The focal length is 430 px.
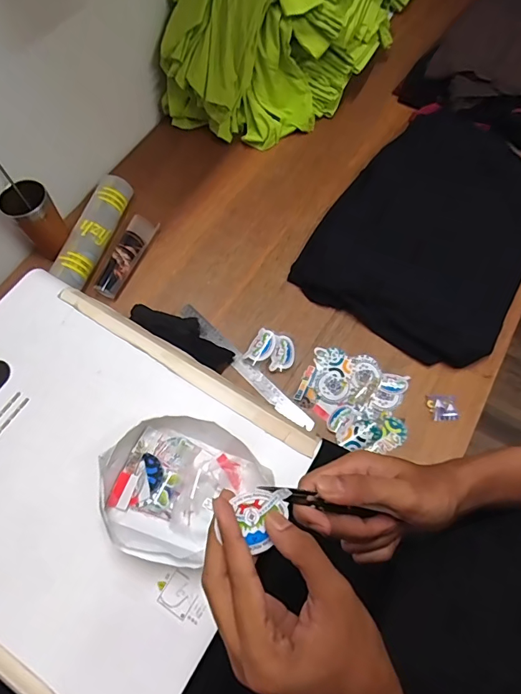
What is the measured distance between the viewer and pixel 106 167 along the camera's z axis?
3.339ft

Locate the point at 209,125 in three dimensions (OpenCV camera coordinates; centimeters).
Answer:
(-11.6, -50.8, 98.4)

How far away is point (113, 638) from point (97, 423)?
240 mm

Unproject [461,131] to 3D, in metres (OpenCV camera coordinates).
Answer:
(0.452, -0.484, 0.965)

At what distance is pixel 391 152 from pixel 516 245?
0.34 m

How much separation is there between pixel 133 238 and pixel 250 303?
0.26 m

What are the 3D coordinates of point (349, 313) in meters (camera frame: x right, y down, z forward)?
(0.166, -0.063, 0.799)

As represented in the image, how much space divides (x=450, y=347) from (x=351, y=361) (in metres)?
0.17

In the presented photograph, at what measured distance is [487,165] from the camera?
94.1cm

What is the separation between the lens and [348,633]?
251 mm

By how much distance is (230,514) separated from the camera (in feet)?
0.88

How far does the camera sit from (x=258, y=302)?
81.5 cm

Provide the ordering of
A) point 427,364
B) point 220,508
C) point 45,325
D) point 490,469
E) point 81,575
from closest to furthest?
point 220,508 < point 490,469 < point 81,575 < point 45,325 < point 427,364

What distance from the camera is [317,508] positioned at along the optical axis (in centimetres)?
31.0

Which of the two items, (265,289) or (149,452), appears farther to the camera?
(265,289)

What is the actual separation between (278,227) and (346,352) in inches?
11.88

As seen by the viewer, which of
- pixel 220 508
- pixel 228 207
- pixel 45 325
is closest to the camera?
pixel 220 508

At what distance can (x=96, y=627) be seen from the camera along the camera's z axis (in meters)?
0.47

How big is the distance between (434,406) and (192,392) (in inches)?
16.65

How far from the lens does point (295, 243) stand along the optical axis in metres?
0.88

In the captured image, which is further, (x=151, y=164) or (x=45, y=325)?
(x=151, y=164)

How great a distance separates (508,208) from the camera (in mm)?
937
